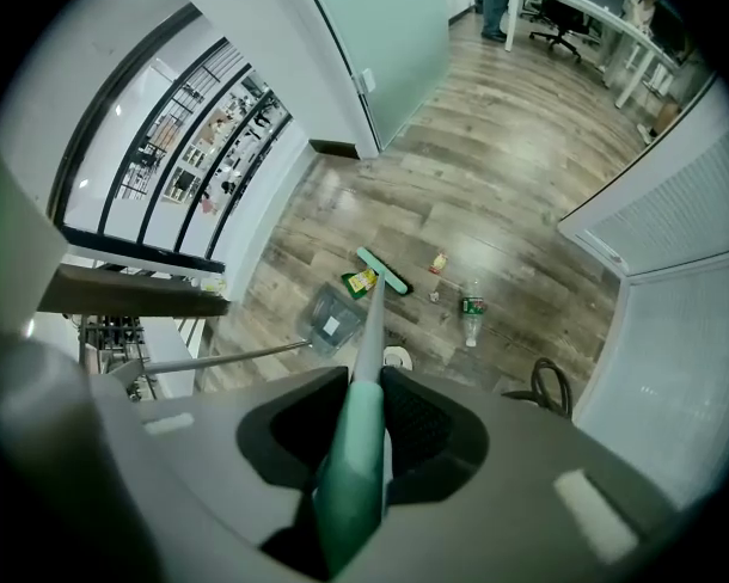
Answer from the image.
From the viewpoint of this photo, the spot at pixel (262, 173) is 85.0 centimeters away.
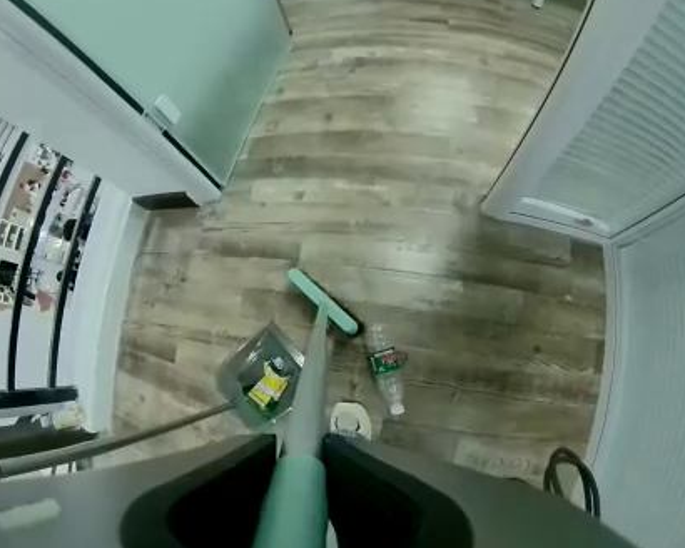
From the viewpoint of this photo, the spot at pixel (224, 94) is 75.0 centimeters away.
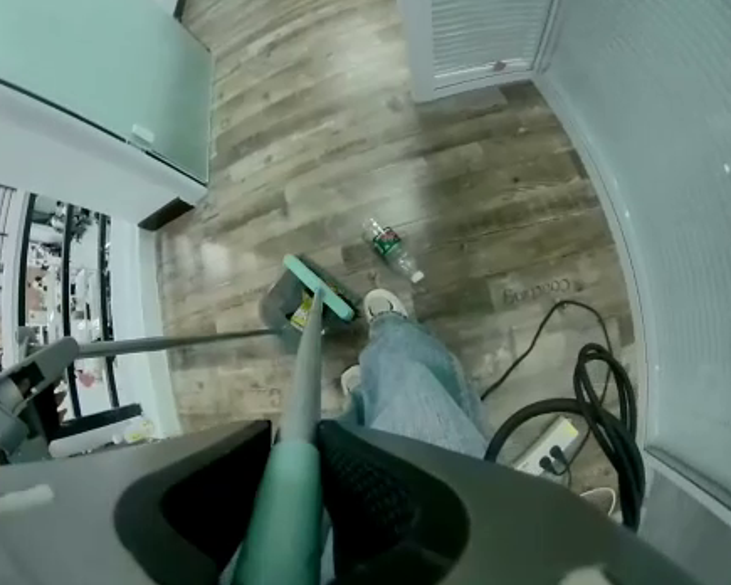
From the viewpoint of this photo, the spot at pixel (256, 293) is 81.6 centimeters away.
